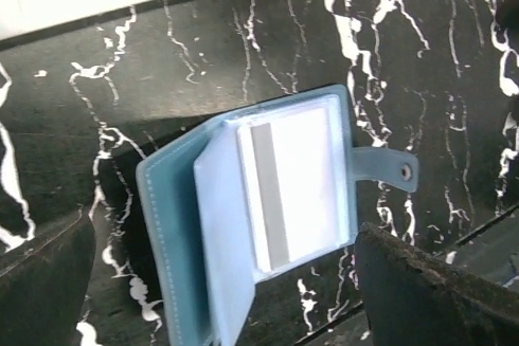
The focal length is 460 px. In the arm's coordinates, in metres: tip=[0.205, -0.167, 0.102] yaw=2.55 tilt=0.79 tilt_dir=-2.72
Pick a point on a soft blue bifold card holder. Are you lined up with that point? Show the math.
Soft blue bifold card holder: at (247, 185)
Going straight down, the gripper lands at: (171, 193)
Offset right in the picture ≈ 0.055 m
Offset up in the picture ≈ -0.012 m
Picture right, in the arm's axes = (cos(yaw), sin(yaw)) = (cos(2.55), sin(2.55)) = (-0.830, 0.558)
Picture up, in the arm's axes = (-sin(yaw), cos(yaw)) = (-0.558, -0.830)
Move = offset right × picture right + offset up × picture up = 0.055 × (-0.830, 0.558) + (-0.012) × (-0.558, -0.830) = (-0.039, 0.041) m
Target = tip + move = (0.205, -0.167) + (-0.039, 0.041) = (0.166, -0.126) m
Distance to move = √((-0.039)² + 0.041²) = 0.057 m
Lined up (within 0.02 m)? 0.057 ≥ 0.02, so no
